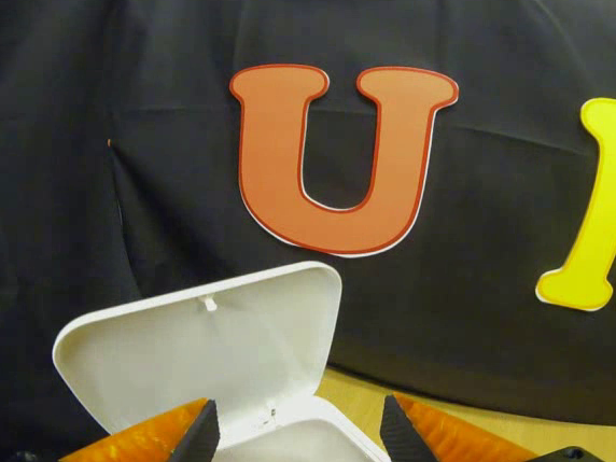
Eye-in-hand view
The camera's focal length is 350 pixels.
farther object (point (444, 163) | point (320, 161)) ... Point (320, 161).
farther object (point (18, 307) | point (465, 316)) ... Point (18, 307).
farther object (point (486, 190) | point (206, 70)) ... Point (206, 70).
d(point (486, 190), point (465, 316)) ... 19 centimeters.
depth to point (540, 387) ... 40 centimeters.
